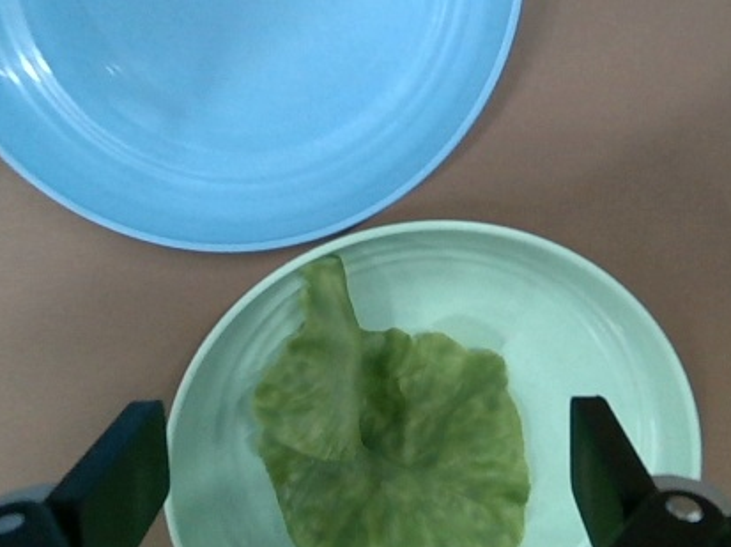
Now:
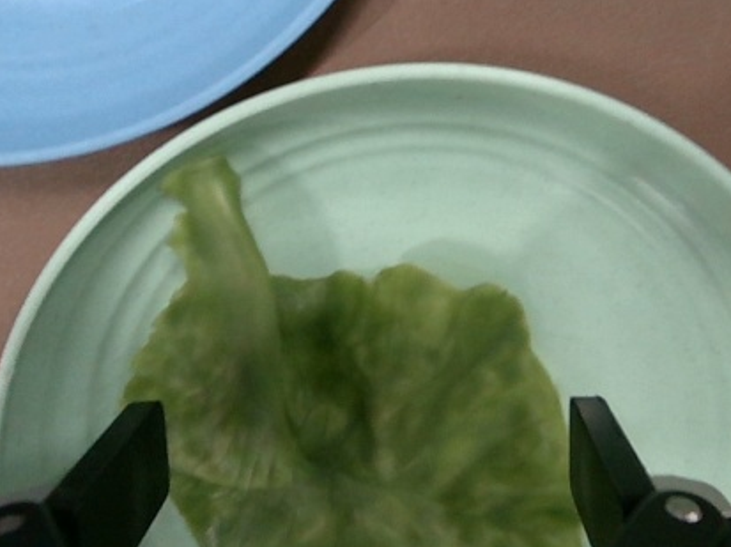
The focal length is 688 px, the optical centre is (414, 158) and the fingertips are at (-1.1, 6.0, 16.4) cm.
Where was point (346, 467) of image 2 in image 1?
[383, 452]
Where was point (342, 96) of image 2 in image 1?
[416, 232]
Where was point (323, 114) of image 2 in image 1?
[401, 237]
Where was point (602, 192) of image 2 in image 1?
[563, 298]
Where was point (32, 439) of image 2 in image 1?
[191, 415]
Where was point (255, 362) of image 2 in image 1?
[345, 380]
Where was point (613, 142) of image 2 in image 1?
[573, 273]
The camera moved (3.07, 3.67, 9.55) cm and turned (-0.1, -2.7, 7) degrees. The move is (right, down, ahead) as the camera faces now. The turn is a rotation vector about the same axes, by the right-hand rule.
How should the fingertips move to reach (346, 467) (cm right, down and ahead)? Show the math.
Same point in image 1: (383, 452)
Lens distortion: small
With the camera's turn undone = (383, 452) rotated by (0.1, 2.7, -7) degrees = (451, 450)
Parallax in x = 451 - 346 = 105 px
Pixels from centre = 451 - 414 = 37 px
Depth = (focal length × move right - pixels from centre × move ahead) / parallax = (688 × 3.07 - 37 × 9.55) / 105 = (2112.16 - 353.35) / 105 = 1758.81 / 105 = 16.8 cm
Right of the camera = (x - centre x) × depth / focal length = (346 - 414) × 16.8 / 688 = -1.7 cm
Down from the camera = (y - centre y) × depth / focal length = (467 - 158) × 16.8 / 688 = 7.5 cm
Offset = (right, down, depth) - fingertips = (-1.7, 7.5, 16.8) - (-1.1, 6.0, 16.4) = (-0.6, 1.5, 0.4) cm
Between the fingers? maybe
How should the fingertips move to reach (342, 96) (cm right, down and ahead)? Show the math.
Same point in image 1: (416, 232)
Lens distortion: small
With the camera's turn undone = (416, 232) rotated by (0.1, 2.7, -7) degrees = (457, 228)
Parallax in y = 228 - 96 = 132 px
Pixels from centre = 228 - 158 = 70 px
Depth = (focal length × move down - pixels from centre × move ahead) / parallax = (688 × 3.67 - 70 × 9.55) / 132 = (2524.96 - 668.5) / 132 = 1856.46 / 132 = 14.1 cm
Right of the camera = (x - centre x) × depth / focal length = (342 - 414) × 14.1 / 688 = -1.5 cm
Down from the camera = (y - centre y) × depth / focal length = (96 - 158) × 14.1 / 688 = -1.3 cm
Offset = (right, down, depth) - fingertips = (-1.5, -1.3, 14.1) - (-1.1, 6.0, 16.4) = (-0.4, -7.3, -2.3) cm
Between the fingers? no
